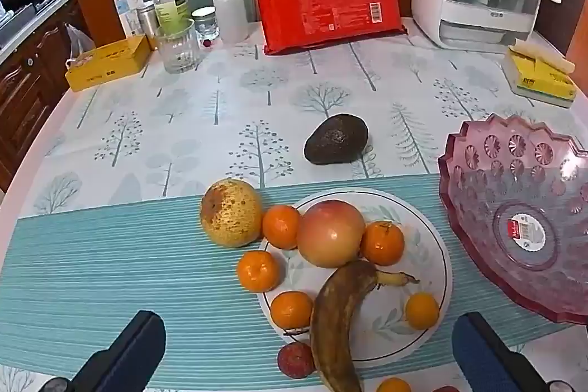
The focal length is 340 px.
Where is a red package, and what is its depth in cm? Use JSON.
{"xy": [329, 1], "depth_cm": 53.6}
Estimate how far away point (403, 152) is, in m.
0.437
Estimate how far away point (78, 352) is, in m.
0.296
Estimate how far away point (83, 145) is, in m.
0.488
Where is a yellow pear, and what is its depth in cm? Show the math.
Pixel: (231, 211)
Opposite edges: (231, 178), (231, 248)
Span in pixels = 248 − 178 = 70 px
True span ≈ 7.0 cm
Depth = focal length × true span ÷ span in pixels = 340 × 7.0 ÷ 70 = 34.0 cm
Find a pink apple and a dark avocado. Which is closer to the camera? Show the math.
Pink apple: at (331, 232), depth ≈ 30.8 cm
Dark avocado: at (335, 138), depth ≈ 39.6 cm
Compare the depths: 30.8 < 39.6
Closer to the camera: pink apple
